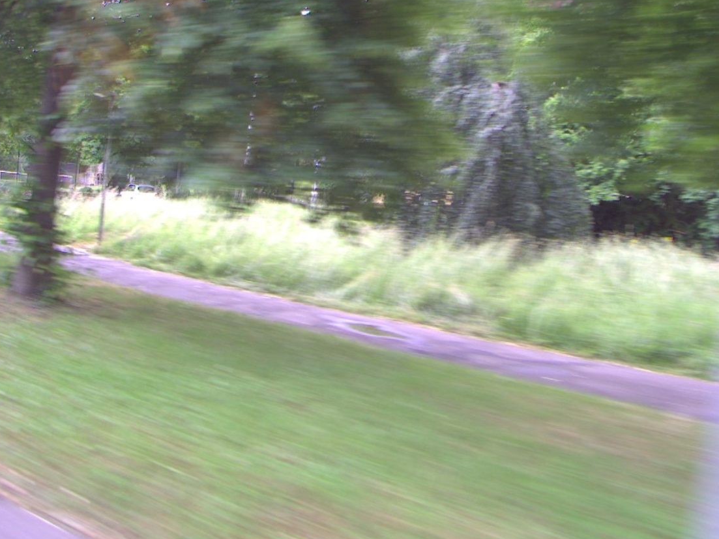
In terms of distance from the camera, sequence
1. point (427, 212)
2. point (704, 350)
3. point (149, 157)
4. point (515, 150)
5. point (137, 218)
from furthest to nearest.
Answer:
point (137, 218)
point (427, 212)
point (515, 150)
point (704, 350)
point (149, 157)

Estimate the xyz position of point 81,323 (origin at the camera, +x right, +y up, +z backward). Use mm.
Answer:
(-2888, -540, -6469)

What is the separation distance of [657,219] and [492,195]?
12895mm

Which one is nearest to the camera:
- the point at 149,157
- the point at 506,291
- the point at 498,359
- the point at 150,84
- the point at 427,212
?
the point at 150,84

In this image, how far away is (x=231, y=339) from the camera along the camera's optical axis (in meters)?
6.81

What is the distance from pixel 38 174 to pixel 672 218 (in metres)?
25.1

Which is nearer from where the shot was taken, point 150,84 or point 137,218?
point 150,84

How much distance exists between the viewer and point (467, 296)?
12036 mm

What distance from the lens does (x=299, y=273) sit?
13240 mm

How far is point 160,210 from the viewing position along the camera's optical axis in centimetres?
2051

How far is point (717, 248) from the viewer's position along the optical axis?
81.3ft

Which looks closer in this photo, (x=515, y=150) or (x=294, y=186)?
(x=294, y=186)

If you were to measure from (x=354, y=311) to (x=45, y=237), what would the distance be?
595cm

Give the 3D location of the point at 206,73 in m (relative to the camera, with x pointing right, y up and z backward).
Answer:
(-1.32, 1.62, -5.42)

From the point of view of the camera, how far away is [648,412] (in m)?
6.52

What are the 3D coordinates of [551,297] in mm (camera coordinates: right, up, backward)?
(3507, -492, -12240)

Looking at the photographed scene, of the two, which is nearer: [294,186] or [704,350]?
[294,186]

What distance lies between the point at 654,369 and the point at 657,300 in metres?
2.17

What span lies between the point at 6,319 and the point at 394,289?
7.26m

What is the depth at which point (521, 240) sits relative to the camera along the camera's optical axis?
14.6 m

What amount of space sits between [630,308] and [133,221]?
14469 mm

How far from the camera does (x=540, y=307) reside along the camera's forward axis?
11.4m

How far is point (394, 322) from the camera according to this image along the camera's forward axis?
11.2m
